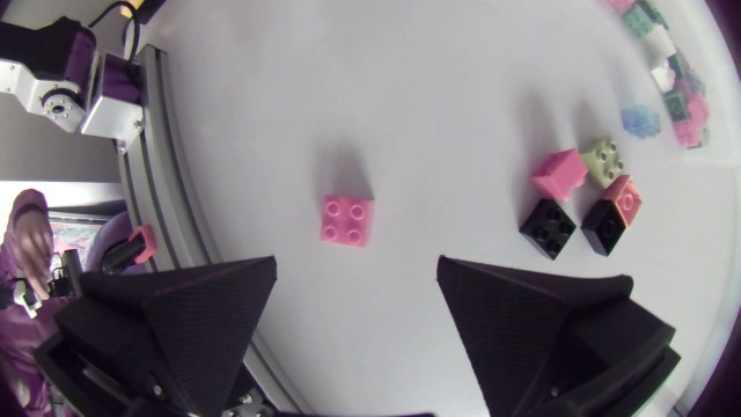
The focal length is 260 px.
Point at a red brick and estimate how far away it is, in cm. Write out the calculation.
Location: (347, 218)
Edge pixels: (321, 217), (369, 224)
Apparent size = √((369 − 321)² + (224 − 217)²) = 49 px
Real size ≈ 3.2 cm
Distance = focal length × real size / apparent size = 260 × 3.2 / 49 = 17.0 cm
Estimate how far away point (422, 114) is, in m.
0.180
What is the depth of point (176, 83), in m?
0.225
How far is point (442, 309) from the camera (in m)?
0.178
